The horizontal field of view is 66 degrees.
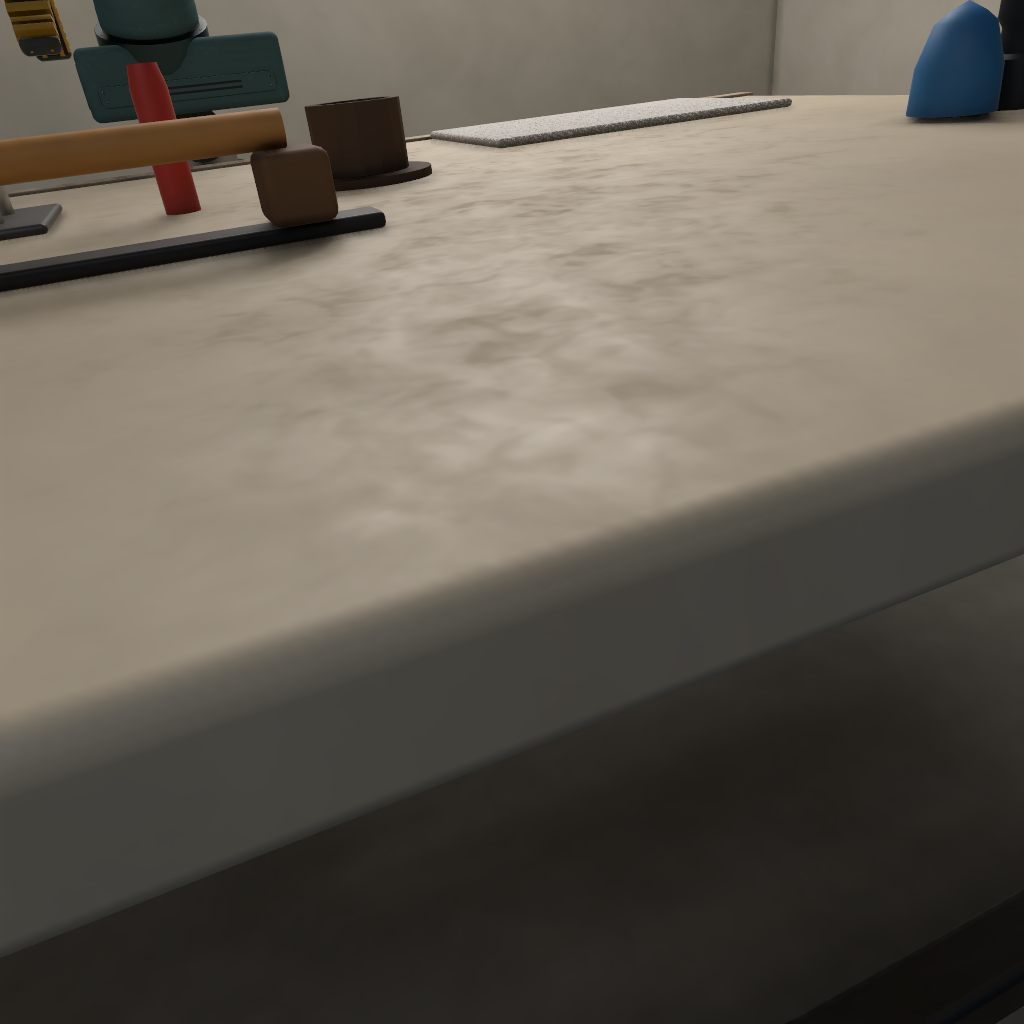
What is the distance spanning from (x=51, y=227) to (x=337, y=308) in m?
0.557

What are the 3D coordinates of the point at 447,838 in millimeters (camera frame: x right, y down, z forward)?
(-83, 423, 1015)

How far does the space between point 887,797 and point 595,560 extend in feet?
3.290

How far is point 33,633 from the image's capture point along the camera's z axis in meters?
0.179

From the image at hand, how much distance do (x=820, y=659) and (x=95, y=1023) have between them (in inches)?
41.93

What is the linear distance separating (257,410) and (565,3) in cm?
327.9

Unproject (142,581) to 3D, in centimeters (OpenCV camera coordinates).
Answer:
(-9.1, 1.7, 19.3)

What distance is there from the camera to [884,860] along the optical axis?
931 millimetres

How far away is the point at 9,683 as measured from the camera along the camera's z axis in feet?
0.537

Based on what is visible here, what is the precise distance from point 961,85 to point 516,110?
8.349 feet

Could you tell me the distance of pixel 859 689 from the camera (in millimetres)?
1172

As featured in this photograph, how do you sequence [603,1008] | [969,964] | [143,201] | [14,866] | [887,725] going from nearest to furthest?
1. [14,866]
2. [969,964]
3. [603,1008]
4. [143,201]
5. [887,725]

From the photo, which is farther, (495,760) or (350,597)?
(495,760)

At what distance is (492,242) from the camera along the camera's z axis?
1.679 ft

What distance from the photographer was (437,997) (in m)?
0.843

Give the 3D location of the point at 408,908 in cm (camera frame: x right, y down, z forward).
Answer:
(-12.3, 47.3, 93.5)

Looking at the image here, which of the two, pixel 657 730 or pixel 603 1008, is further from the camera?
pixel 657 730

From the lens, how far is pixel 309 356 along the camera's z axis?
0.338 metres

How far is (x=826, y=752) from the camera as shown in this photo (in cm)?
107.7

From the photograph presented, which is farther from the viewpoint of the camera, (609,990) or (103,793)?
(609,990)

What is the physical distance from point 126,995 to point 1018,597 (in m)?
1.415

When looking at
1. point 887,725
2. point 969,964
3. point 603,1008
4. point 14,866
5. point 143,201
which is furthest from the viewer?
point 887,725

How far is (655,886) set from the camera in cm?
93.0
